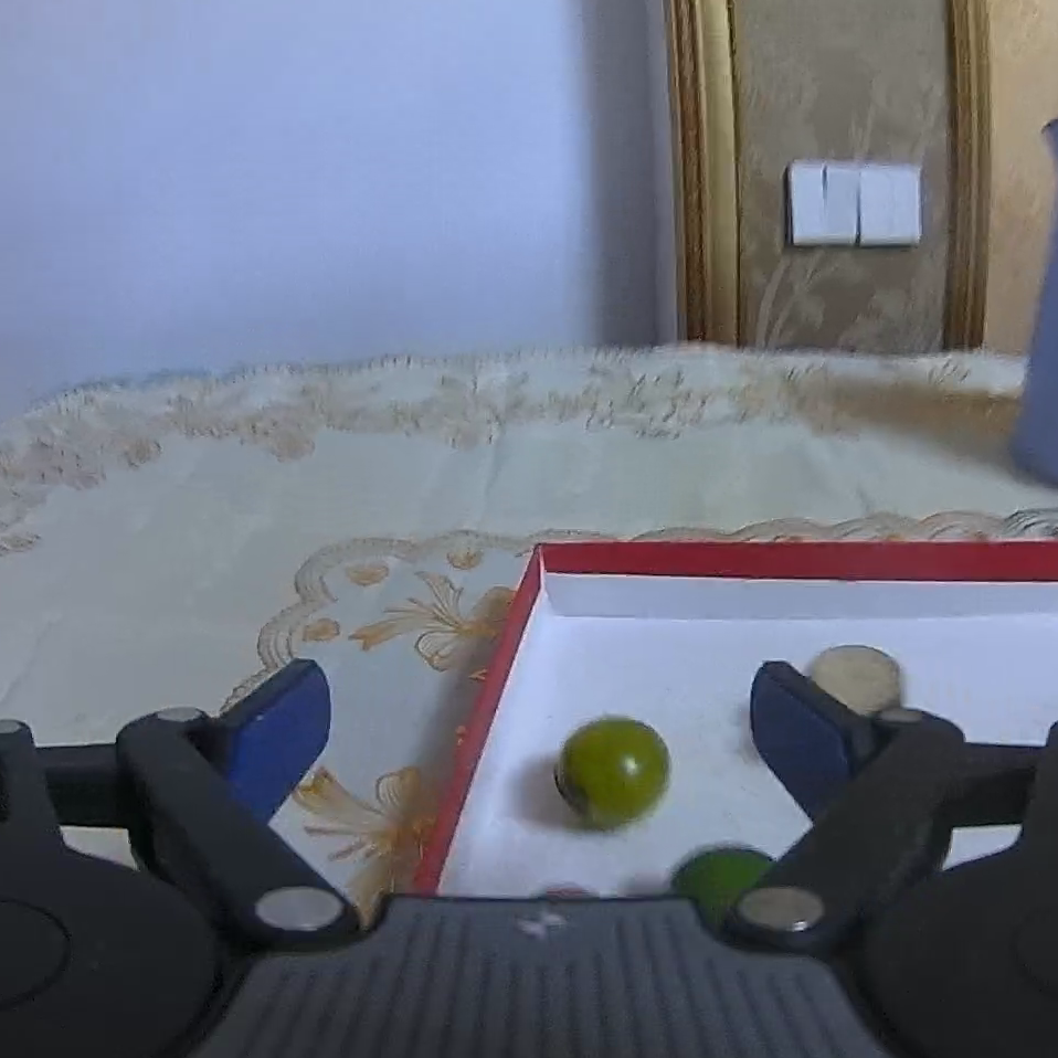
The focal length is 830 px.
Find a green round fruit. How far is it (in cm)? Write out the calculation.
Pixel: (610, 774)
Edges: (570, 805), (657, 735)
Size in the image = √((657 - 570)² + (805 - 735)²) = 112 px
Physical size ≈ 3.3 cm
Depth = focal length · physical size / size in the image = 830 · 3.3 / 112 = 24.5 cm
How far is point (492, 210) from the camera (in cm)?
90.9
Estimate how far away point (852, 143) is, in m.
0.828
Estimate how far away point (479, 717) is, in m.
0.252
